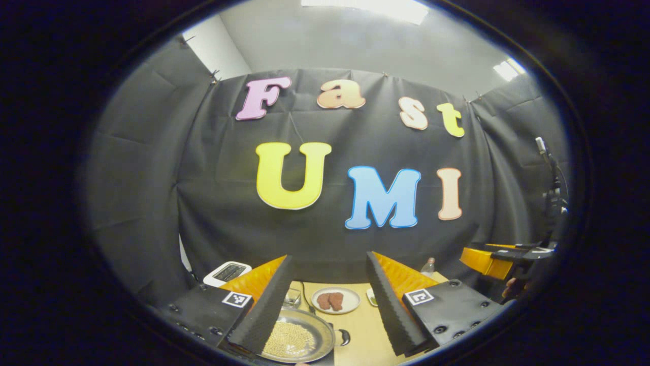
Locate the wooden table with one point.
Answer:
(363,330)

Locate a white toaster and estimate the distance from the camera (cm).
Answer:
(227,273), 47.6 cm

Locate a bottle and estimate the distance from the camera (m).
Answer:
(428, 265), 0.539 m

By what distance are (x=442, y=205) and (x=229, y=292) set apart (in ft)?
3.139

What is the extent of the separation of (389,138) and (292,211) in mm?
627

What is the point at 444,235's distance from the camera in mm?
701

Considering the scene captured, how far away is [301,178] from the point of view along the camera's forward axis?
73.5 cm

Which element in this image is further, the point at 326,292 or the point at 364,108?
the point at 364,108

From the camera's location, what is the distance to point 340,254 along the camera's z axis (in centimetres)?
71.0

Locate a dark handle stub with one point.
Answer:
[344,337]

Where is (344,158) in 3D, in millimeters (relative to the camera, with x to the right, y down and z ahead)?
(91, -143, 743)

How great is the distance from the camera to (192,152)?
2.268 feet

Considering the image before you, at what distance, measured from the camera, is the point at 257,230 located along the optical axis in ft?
2.306

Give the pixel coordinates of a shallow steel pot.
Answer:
(297, 336)

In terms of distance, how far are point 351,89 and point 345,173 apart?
1.886ft

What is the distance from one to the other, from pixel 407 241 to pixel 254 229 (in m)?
0.760

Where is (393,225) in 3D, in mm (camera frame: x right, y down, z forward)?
(330, 220, 716)

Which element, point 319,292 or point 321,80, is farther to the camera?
point 321,80

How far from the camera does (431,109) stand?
77.9 centimetres

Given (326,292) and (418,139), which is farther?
(418,139)

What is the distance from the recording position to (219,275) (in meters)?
0.439

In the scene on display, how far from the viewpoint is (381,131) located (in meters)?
0.755
